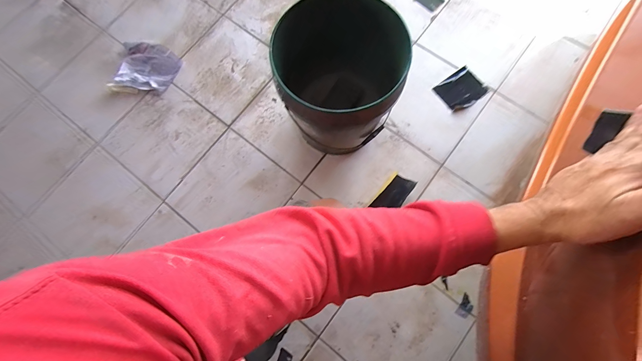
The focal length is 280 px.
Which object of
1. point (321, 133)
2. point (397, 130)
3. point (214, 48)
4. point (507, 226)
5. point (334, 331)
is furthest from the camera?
point (214, 48)

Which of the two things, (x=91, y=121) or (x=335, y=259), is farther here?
(x=91, y=121)

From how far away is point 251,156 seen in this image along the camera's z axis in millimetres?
882

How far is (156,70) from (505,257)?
3.658 feet

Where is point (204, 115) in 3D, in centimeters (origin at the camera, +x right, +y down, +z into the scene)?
(-38.3, -21.4, 92.7)

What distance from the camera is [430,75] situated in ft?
2.952

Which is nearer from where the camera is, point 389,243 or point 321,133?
point 389,243

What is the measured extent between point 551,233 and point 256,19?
106.4cm

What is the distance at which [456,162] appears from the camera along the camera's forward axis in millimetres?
848

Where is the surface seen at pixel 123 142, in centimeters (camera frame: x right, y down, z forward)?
(-62.9, -12.1, 89.8)

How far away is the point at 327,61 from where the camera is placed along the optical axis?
69.1 cm

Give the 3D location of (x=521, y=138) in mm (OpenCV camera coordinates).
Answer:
(602, -127, 849)

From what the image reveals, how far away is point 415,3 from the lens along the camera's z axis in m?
0.968

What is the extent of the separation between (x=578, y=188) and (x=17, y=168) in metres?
1.400

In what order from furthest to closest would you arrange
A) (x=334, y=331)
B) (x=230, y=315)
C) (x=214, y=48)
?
(x=214, y=48), (x=334, y=331), (x=230, y=315)

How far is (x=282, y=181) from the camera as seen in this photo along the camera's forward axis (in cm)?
86.1

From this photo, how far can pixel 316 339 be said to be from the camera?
0.760 metres

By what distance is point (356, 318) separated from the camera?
763 mm

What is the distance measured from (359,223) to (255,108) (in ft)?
2.350

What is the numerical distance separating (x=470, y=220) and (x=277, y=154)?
665mm

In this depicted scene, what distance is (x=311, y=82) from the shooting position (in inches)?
28.10
